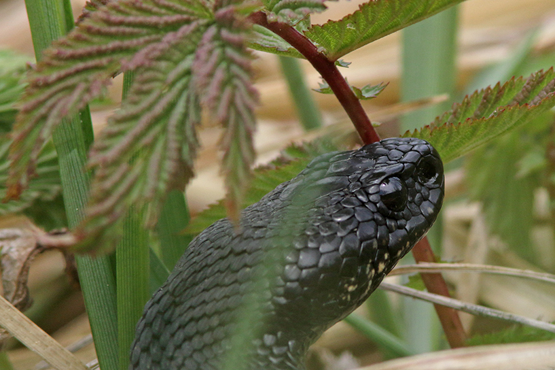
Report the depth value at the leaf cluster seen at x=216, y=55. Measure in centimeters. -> 14.8 centimetres
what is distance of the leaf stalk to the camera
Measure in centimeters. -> 18.8 centimetres
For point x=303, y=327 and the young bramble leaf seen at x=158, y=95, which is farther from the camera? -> point x=303, y=327
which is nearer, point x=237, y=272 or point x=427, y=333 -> point x=237, y=272
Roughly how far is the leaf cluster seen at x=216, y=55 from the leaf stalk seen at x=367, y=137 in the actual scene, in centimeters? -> 4.6 centimetres
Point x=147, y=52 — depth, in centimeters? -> 15.0 centimetres
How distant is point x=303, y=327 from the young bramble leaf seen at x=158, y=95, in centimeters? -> 5.2 centimetres
